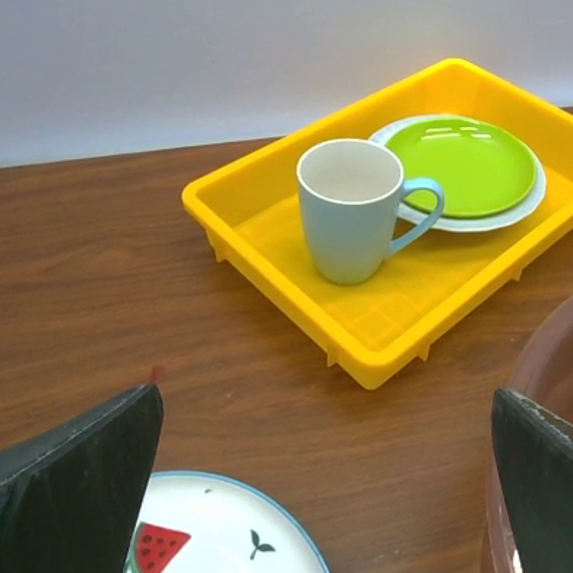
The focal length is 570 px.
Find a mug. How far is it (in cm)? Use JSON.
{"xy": [354, 186], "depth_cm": 47.3}
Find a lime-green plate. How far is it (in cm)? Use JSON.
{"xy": [484, 168], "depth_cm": 55.9}
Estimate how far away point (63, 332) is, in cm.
46.5
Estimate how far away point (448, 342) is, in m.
0.473
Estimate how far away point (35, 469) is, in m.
0.090
